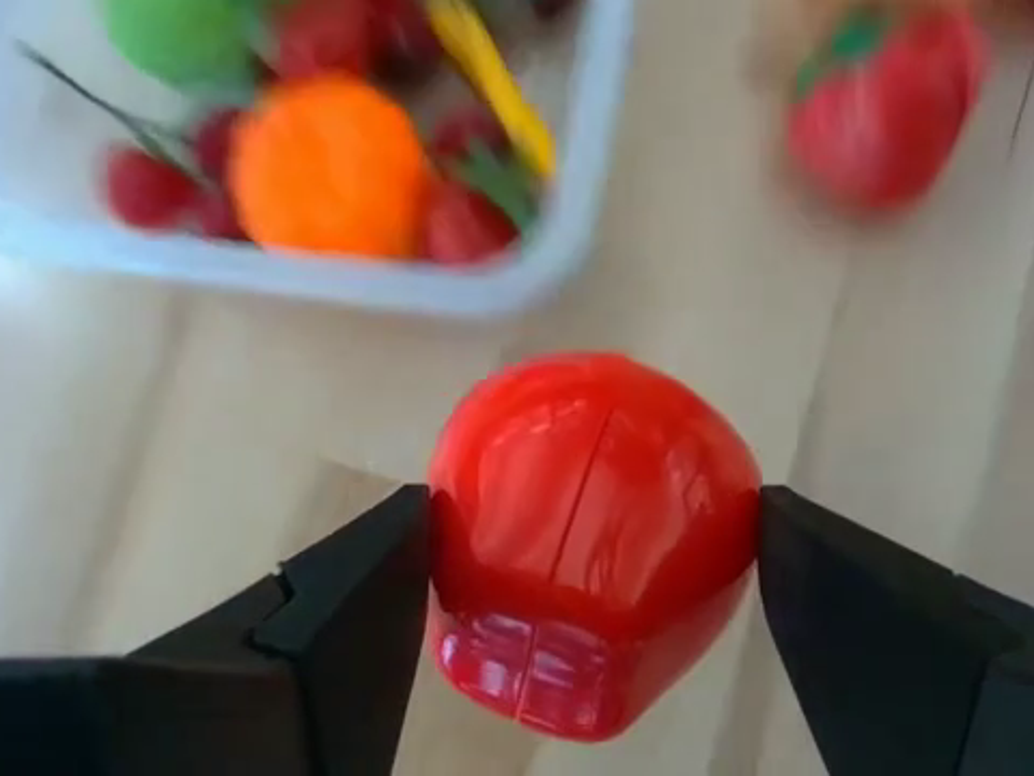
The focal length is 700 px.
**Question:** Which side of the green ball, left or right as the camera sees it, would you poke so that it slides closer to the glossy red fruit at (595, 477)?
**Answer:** left

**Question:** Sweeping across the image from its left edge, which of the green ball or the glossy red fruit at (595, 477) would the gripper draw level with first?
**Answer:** the green ball

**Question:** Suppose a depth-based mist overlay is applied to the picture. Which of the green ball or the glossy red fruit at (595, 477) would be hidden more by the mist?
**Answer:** the green ball

